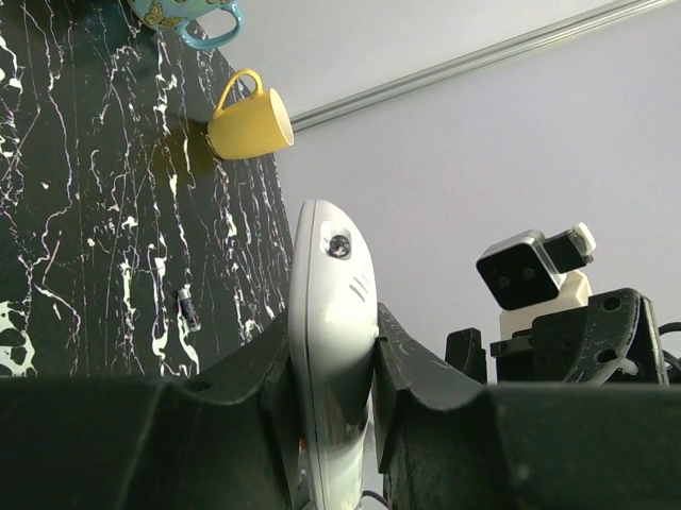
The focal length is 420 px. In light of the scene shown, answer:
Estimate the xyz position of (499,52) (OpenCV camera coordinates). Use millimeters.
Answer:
(326, -428, 851)

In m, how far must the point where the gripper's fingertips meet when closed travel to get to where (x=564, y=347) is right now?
0.141

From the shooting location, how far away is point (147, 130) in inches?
16.90

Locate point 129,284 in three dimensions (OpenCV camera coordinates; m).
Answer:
(-0.174, 0.021, 0.337)

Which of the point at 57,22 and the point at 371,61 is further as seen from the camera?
the point at 371,61

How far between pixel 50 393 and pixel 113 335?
31.2cm

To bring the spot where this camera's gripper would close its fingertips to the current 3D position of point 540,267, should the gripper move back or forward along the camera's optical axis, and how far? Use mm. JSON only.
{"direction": "forward", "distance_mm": 101}

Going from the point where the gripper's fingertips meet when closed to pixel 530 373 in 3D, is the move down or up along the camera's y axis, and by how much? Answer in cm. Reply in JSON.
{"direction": "down", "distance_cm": 4.8}

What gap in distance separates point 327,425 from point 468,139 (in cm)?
84.1

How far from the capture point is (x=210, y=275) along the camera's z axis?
46.9cm

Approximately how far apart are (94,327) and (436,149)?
0.732 metres

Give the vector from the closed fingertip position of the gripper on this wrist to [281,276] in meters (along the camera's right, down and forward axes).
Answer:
(-0.100, 0.011, 0.552)

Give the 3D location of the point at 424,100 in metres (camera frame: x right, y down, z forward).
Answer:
(0.176, -0.341, 0.888)

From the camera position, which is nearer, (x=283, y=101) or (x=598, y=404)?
(x=598, y=404)

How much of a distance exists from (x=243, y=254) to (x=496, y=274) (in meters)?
0.387

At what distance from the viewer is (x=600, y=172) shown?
768 millimetres

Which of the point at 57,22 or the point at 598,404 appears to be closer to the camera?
the point at 598,404

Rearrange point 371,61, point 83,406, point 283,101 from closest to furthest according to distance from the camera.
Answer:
point 83,406, point 371,61, point 283,101

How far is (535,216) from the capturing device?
30.69 inches

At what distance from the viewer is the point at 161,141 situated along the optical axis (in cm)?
44.8

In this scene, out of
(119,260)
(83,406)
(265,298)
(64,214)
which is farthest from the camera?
(265,298)

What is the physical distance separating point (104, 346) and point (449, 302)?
2.015ft

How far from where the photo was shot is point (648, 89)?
779 mm

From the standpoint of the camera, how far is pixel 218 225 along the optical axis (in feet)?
1.724

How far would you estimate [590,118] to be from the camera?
794 mm

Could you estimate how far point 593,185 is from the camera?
0.767 metres

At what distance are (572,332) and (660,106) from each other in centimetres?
79.4
